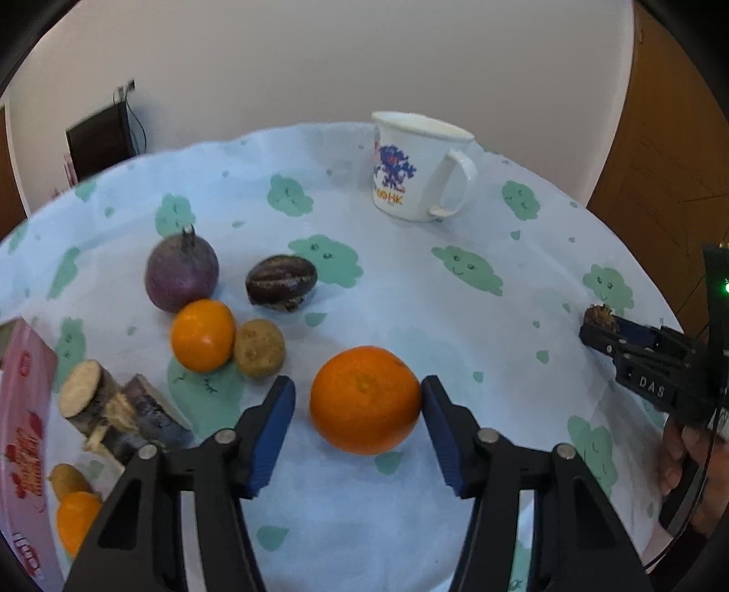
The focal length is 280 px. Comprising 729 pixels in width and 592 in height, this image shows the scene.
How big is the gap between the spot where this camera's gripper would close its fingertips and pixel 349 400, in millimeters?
42

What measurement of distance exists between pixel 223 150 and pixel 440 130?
231 mm

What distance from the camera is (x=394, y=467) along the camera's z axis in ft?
0.365

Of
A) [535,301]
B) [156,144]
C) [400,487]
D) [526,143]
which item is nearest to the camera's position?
[400,487]

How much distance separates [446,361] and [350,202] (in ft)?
0.628

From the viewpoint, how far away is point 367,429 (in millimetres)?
87

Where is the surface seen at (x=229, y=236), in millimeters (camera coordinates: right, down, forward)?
(-109, -64, 215)

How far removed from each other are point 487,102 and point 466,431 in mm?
1233

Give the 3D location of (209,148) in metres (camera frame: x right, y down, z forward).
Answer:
(-0.165, -0.182, 0.239)

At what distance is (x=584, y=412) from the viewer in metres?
0.132

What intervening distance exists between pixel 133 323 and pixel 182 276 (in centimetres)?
6.1

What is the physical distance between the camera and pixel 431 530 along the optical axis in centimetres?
9.1

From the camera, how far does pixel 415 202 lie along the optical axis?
0.792ft

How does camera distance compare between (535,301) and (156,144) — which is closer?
(535,301)

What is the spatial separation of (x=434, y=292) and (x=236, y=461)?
0.164 metres

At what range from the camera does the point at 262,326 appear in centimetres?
12.9

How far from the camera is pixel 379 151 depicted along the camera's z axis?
225 mm

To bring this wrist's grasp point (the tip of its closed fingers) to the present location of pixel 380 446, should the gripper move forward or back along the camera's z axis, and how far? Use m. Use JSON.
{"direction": "back", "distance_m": 0.039}

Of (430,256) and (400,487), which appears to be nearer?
(400,487)

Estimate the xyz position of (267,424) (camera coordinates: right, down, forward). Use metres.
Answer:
(-0.029, 0.036, 0.081)

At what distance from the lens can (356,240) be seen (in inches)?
8.81

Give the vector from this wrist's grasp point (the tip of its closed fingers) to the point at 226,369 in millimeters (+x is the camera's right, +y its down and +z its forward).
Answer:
(-70, -4, 4)

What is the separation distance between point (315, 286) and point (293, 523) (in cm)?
14.0

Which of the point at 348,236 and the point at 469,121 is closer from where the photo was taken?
the point at 348,236

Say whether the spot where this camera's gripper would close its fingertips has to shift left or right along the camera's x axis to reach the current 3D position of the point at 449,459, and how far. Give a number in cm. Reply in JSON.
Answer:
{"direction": "right", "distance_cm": 2.7}

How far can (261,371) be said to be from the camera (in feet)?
0.414

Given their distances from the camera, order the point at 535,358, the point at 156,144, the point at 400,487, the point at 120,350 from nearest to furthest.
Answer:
the point at 400,487, the point at 120,350, the point at 535,358, the point at 156,144
